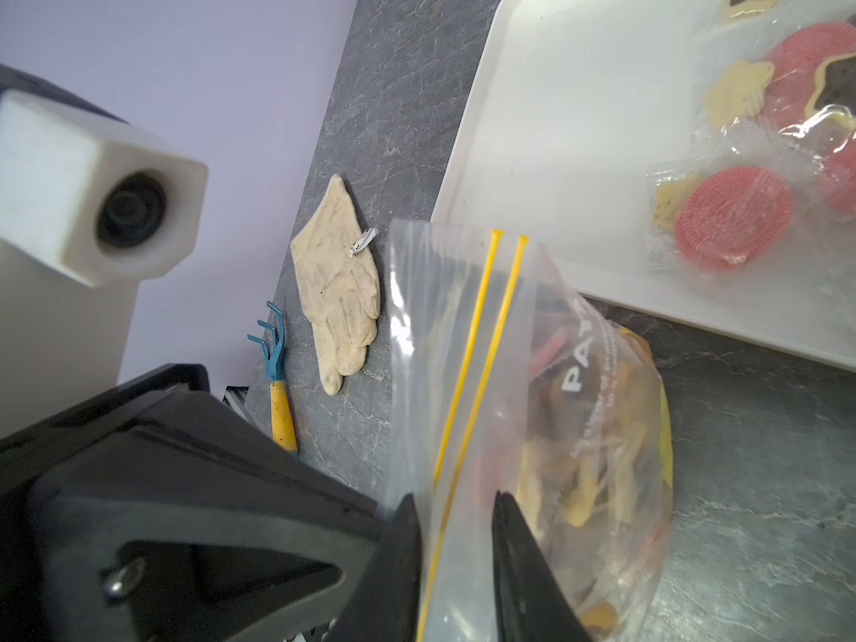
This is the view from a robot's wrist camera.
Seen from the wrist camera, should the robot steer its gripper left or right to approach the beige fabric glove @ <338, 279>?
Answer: Left
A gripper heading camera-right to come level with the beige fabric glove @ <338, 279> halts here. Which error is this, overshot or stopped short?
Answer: Overshot
